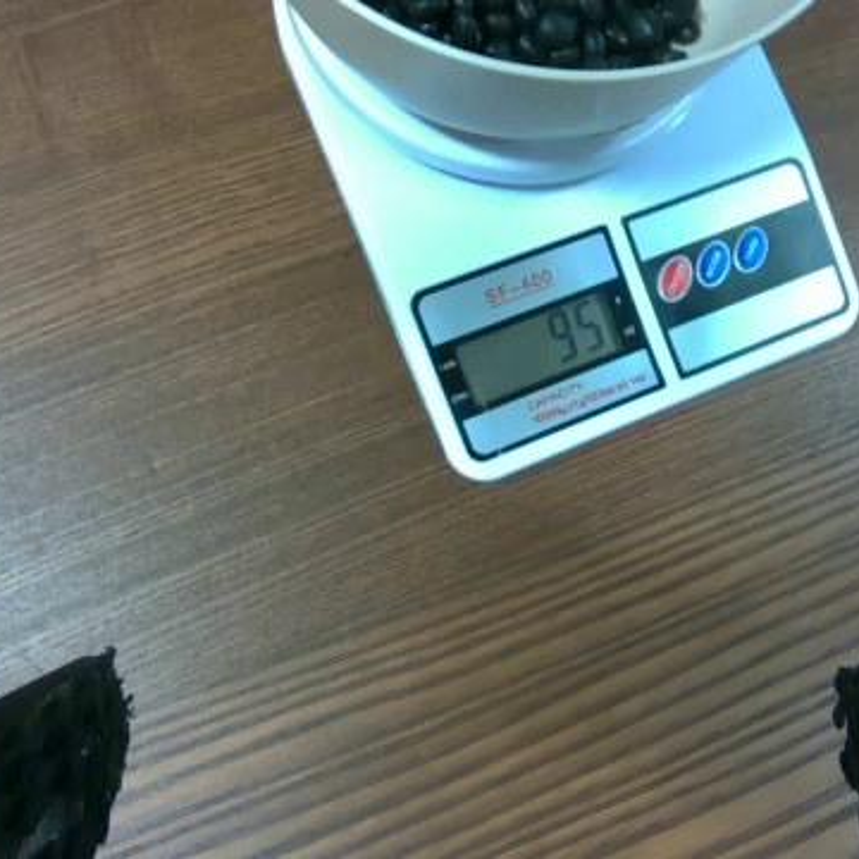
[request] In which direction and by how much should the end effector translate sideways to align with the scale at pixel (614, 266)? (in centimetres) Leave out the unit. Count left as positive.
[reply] -3.6
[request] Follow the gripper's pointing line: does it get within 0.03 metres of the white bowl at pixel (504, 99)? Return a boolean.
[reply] False
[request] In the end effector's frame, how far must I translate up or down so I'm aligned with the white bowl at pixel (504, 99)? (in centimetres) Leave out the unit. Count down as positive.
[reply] -6.3
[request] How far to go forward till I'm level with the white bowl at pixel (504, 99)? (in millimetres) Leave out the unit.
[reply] 121
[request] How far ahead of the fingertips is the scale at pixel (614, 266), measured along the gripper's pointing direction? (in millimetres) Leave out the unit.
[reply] 175
